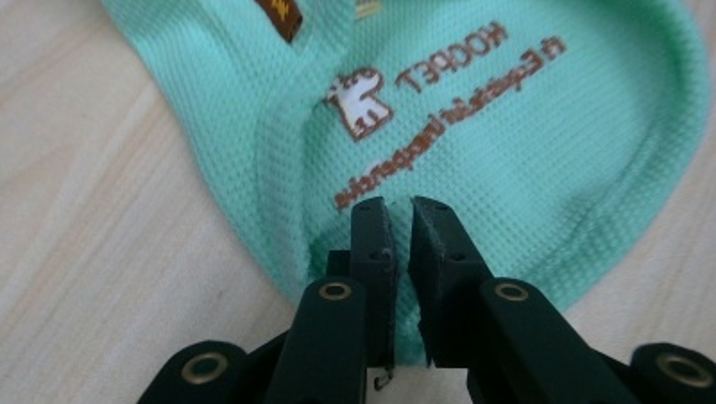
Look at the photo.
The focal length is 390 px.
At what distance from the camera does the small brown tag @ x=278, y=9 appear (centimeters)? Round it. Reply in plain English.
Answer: The small brown tag @ x=278, y=9 is at a depth of 13 centimeters.
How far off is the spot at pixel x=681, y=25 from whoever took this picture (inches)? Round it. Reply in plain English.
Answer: The spot at pixel x=681, y=25 is at a depth of 5 inches.
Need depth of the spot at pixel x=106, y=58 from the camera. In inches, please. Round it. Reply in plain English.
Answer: Looking through the camera, the spot at pixel x=106, y=58 is about 5 inches away.
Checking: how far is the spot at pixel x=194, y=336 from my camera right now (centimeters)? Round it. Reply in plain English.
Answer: The estimated depth of the spot at pixel x=194, y=336 from the camera is 11 centimeters.
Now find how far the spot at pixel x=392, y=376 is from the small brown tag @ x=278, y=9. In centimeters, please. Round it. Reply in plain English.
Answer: The vector from the small brown tag @ x=278, y=9 to the spot at pixel x=392, y=376 has a length of 12 centimeters.
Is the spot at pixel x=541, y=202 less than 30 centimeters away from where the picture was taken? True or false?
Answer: True.
